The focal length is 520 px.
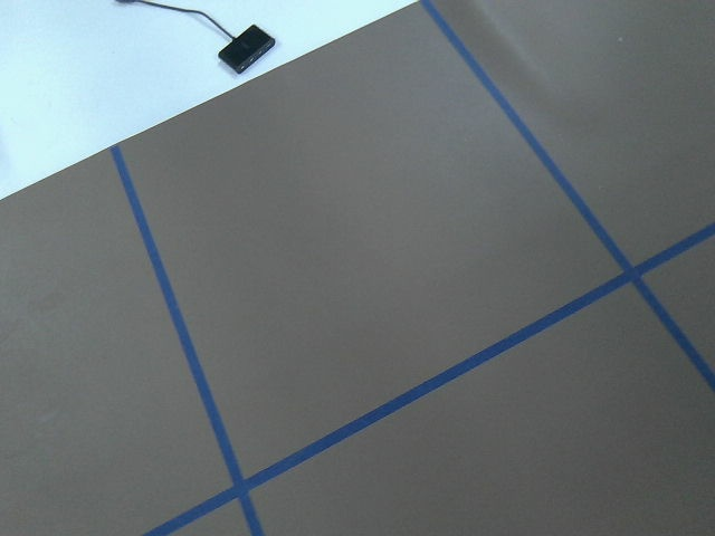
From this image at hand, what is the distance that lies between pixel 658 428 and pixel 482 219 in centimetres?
24.0

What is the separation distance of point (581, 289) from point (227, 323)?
0.338 meters

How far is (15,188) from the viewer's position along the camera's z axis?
0.578m

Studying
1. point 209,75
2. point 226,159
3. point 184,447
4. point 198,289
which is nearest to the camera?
point 184,447

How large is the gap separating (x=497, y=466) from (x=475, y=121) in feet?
1.138

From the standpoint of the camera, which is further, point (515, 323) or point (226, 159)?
point (226, 159)

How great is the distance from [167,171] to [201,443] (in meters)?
0.291

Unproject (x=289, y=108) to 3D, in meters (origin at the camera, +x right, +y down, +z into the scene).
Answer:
(-0.076, -0.181, 0.582)

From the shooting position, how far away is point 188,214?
0.547 meters

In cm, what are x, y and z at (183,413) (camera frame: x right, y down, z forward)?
(-16.0, 13.2, 47.7)

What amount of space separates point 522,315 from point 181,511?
35.0 centimetres

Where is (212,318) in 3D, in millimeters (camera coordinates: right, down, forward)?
(-141, 47, 506)

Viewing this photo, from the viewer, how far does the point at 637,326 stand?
0.469 metres

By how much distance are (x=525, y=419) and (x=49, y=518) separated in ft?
1.404

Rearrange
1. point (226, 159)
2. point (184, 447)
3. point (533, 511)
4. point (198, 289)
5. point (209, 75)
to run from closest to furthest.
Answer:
point (533, 511)
point (184, 447)
point (198, 289)
point (226, 159)
point (209, 75)

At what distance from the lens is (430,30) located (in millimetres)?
602

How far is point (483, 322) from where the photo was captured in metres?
0.483

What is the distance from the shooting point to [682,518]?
41.5 centimetres

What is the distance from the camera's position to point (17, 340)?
51.6cm

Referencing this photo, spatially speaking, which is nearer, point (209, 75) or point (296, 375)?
point (296, 375)

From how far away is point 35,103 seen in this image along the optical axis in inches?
24.30

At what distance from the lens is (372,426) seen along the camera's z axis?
1.508 feet

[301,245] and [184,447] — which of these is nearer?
[184,447]
